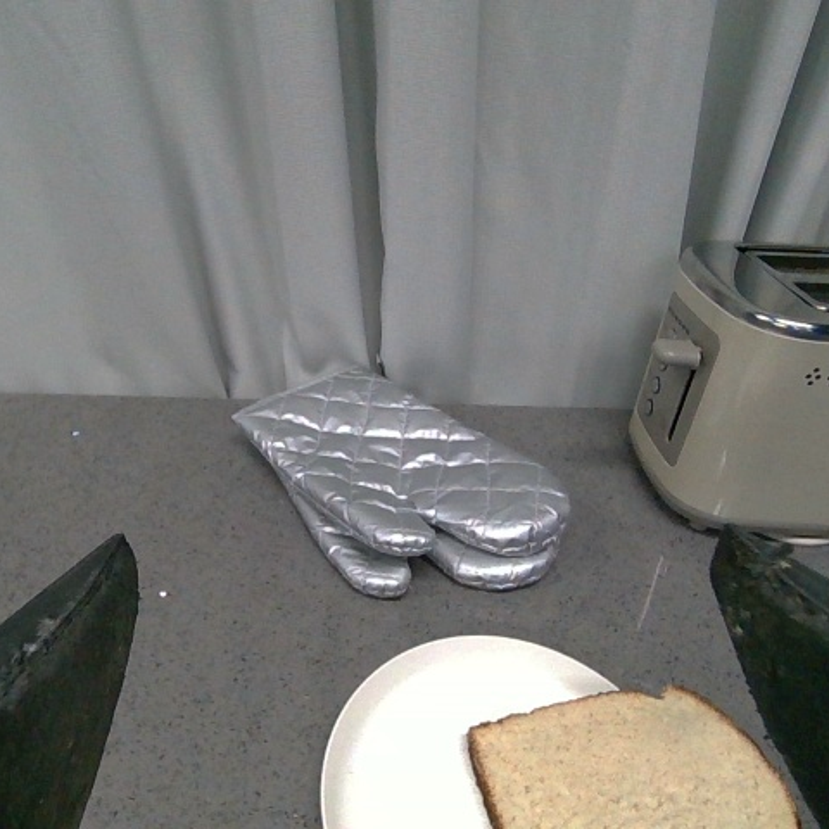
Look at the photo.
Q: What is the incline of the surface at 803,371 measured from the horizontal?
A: 86°
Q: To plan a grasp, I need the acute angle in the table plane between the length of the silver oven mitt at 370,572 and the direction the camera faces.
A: 55°
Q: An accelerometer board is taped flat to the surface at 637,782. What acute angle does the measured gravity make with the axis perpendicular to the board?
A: 10°
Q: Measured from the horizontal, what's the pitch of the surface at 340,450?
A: 6°
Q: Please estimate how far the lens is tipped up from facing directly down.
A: 59°
